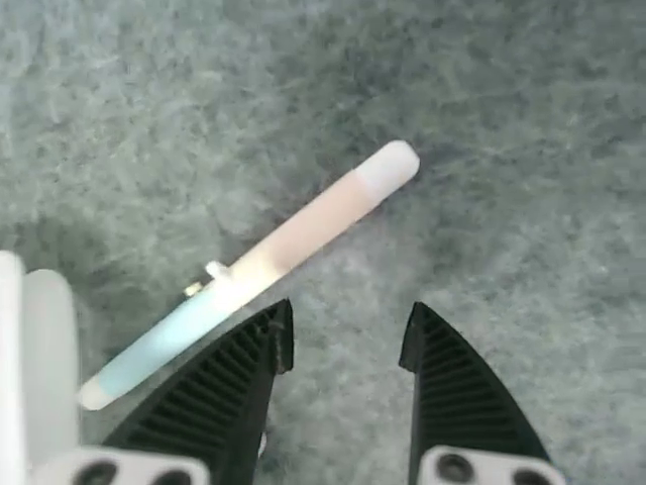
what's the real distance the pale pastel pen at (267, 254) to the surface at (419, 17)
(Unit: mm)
76 millimeters
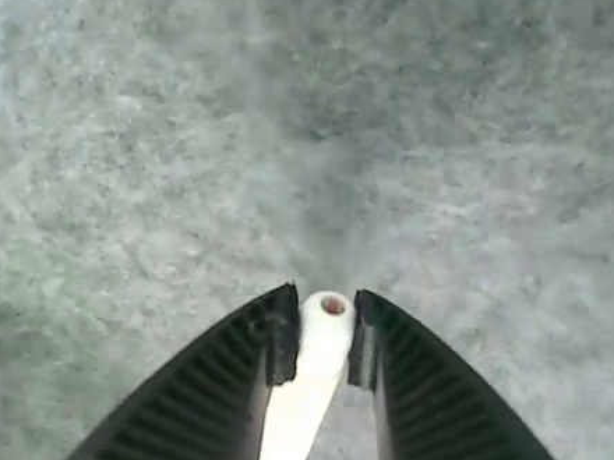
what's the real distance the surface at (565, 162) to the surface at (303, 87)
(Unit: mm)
64 millimeters
